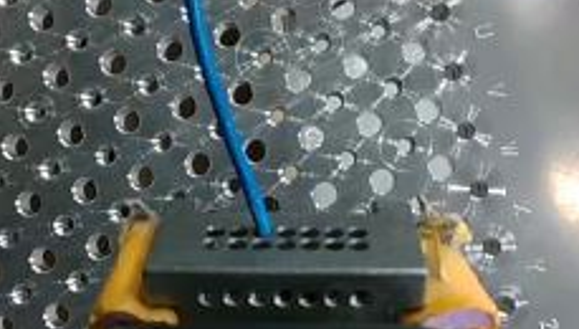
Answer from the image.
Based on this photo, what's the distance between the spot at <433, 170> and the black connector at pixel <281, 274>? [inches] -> about 6.6 inches
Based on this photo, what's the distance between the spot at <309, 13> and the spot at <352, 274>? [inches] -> about 6.8 inches
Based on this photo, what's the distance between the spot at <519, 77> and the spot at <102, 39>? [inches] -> about 5.8 inches
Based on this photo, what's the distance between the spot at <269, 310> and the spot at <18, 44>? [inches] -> about 7.7 inches
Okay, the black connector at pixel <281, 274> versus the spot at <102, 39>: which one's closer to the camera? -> the black connector at pixel <281, 274>
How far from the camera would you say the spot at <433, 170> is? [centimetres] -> about 26.8 centimetres
